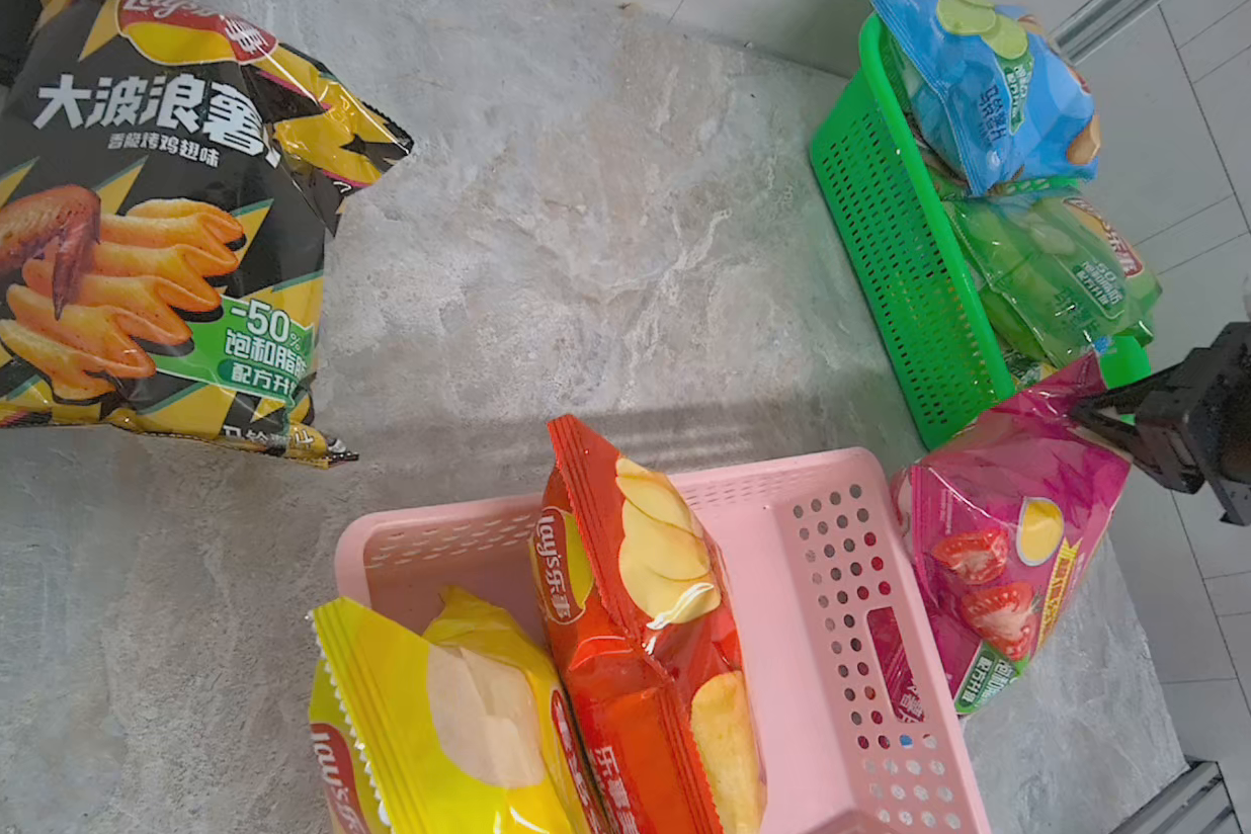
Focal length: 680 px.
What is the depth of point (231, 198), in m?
0.264
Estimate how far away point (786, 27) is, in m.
0.626
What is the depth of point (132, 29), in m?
0.269
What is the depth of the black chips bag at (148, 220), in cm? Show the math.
Actual size ~ 16.2 cm
Edge pixels: (111, 423), (189, 1)
Size in the image = sqrt((189 - 111)**2 + (423 - 1)**2) = 429 px
Depth = focal length * actual size / size in the image = 680 * 16.2 / 429 = 25.7 cm
